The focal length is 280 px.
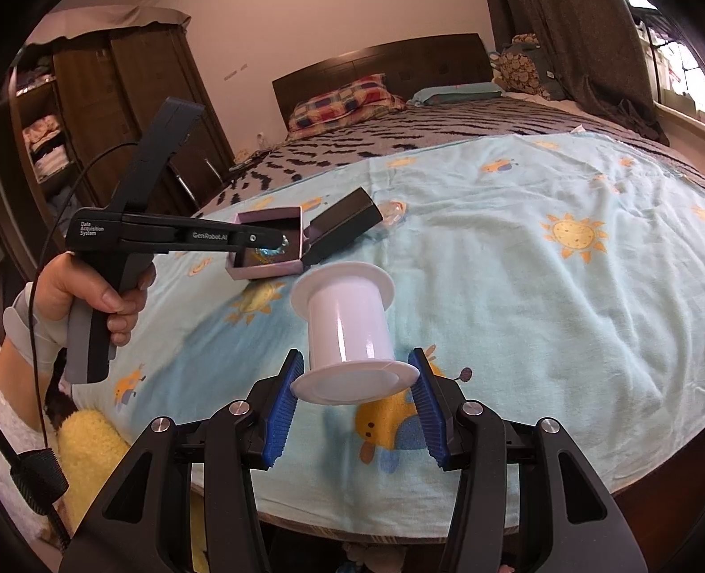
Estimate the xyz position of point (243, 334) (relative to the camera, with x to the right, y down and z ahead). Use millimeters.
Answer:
(-92, 40, 216)

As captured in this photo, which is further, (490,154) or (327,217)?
(490,154)

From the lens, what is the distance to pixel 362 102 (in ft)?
4.160

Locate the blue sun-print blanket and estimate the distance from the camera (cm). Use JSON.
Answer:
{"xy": [554, 308], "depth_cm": 12.5}

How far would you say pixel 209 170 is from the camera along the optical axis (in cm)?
159.2

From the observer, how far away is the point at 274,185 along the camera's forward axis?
67.3 centimetres

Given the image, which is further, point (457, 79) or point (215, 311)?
point (457, 79)

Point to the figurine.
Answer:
(270, 251)

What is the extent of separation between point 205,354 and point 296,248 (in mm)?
133

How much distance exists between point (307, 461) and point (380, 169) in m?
0.441

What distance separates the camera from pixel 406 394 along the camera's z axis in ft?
0.421

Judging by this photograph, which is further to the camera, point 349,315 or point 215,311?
point 215,311

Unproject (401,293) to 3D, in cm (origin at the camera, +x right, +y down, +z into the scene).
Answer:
(3.3, 0.5, 18.6)

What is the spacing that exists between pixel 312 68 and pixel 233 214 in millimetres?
1574

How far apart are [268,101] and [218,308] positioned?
196.6 cm

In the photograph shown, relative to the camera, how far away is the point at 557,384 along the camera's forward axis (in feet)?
0.327

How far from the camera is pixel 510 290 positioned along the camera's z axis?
0.483 ft

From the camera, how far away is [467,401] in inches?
3.07

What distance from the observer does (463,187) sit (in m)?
0.292

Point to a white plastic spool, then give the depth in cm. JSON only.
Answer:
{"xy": [349, 313], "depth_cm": 10.2}
